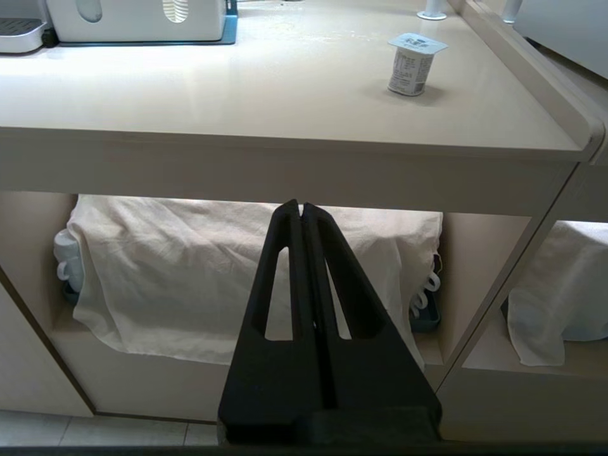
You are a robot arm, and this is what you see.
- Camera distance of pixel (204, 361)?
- 818 mm
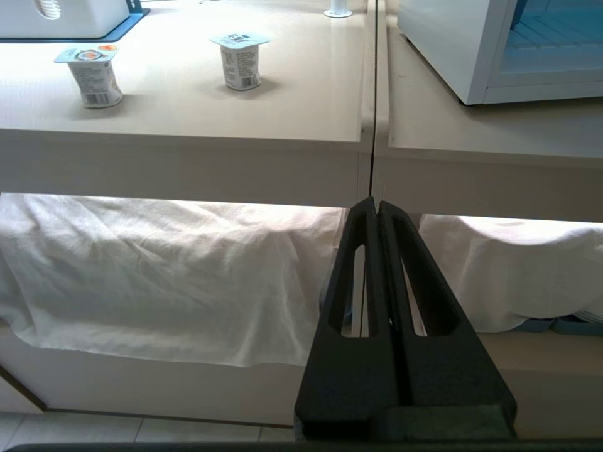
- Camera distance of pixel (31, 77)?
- 639 mm
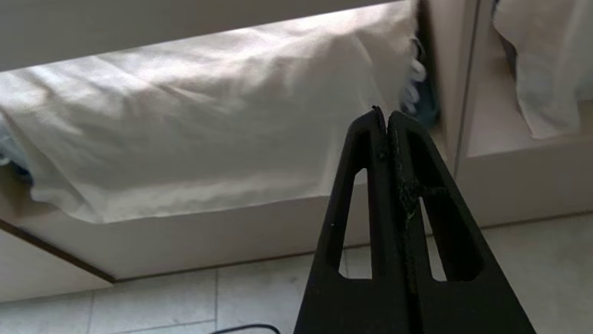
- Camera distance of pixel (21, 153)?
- 927 mm
